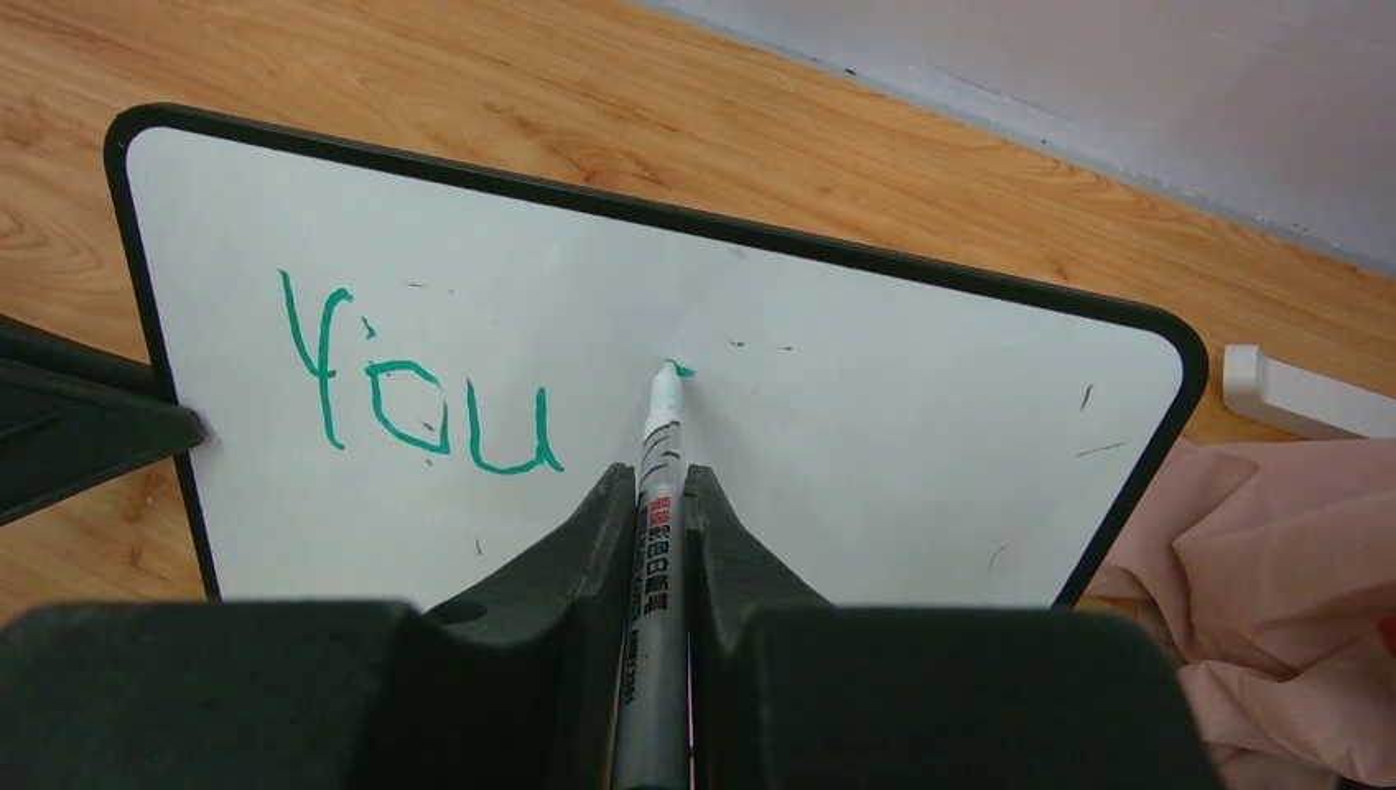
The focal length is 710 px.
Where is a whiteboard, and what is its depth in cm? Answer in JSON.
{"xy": [937, 407], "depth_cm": 19.0}
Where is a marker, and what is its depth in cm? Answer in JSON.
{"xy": [652, 728], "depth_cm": 8.3}
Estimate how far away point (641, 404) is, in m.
0.203
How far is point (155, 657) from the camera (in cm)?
3.2
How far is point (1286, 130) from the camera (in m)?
0.418
